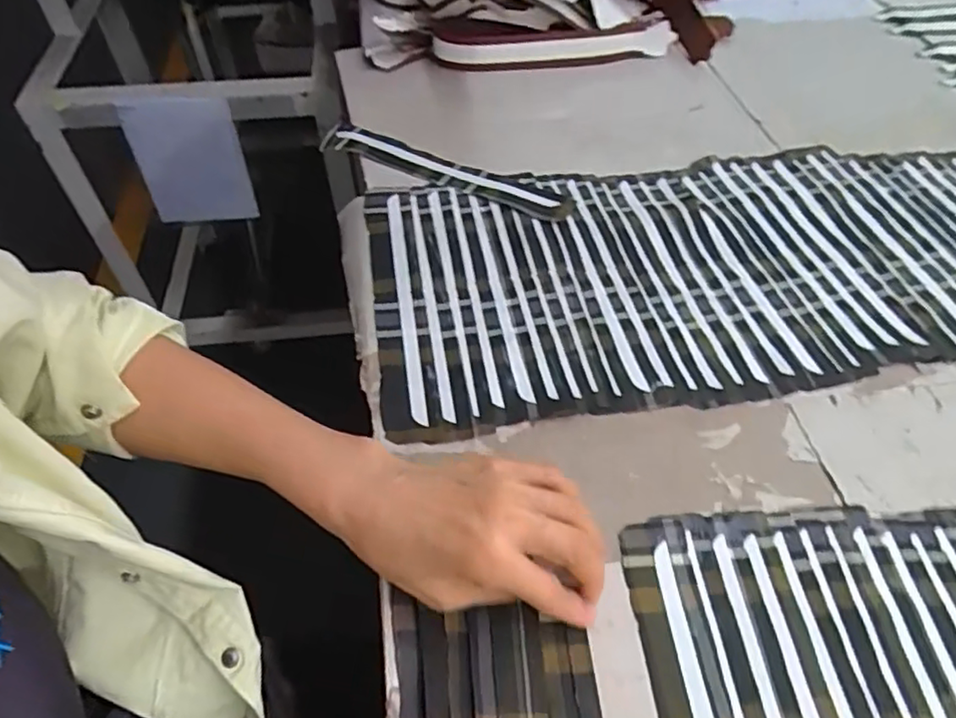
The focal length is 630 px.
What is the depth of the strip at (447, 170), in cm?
58.5
